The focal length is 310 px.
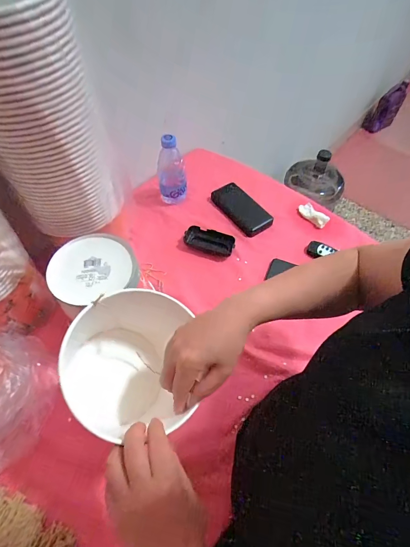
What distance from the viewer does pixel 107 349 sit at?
44.0 centimetres

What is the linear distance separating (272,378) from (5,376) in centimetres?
40.4

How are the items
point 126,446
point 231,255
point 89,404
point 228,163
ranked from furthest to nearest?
point 228,163
point 231,255
point 89,404
point 126,446

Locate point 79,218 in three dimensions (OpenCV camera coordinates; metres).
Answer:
(-0.208, -0.091, 0.509)

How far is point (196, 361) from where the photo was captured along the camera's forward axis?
32.3cm

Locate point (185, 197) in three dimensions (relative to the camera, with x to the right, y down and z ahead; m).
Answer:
(-0.047, -0.180, 0.732)

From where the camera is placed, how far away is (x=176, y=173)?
699 millimetres

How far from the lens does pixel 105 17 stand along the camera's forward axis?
34.5 cm

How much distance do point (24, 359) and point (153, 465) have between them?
1.099 ft

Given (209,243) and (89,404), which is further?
(209,243)

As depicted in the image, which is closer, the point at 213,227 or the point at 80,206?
the point at 80,206

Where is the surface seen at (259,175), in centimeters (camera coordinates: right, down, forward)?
(14.0, -25.1, 78.9)

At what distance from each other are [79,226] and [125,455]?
14.49 inches

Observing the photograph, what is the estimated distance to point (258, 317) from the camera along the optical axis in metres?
0.340

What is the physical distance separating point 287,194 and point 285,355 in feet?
1.350

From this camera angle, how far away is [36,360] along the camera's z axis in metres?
0.508

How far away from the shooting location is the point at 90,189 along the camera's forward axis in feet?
1.530

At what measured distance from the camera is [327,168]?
139.9 centimetres

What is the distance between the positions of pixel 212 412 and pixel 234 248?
328 millimetres

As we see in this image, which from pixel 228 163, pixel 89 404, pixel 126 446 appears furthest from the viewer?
pixel 228 163

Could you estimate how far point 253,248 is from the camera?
26.64 inches

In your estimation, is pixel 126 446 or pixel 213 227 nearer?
pixel 126 446

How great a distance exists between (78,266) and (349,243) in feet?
1.856
